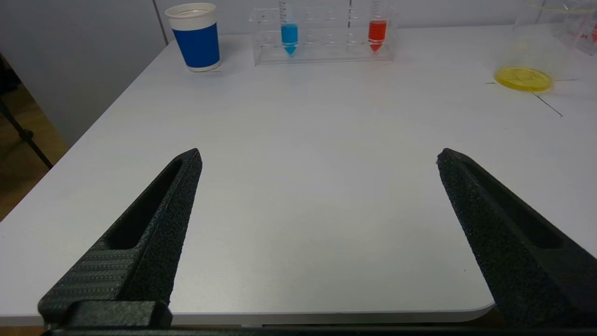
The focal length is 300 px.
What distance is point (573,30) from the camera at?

38.3 centimeters

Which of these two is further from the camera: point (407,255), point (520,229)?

point (407,255)

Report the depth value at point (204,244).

25.4 centimeters

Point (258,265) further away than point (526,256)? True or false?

true

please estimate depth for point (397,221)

26.3 centimeters

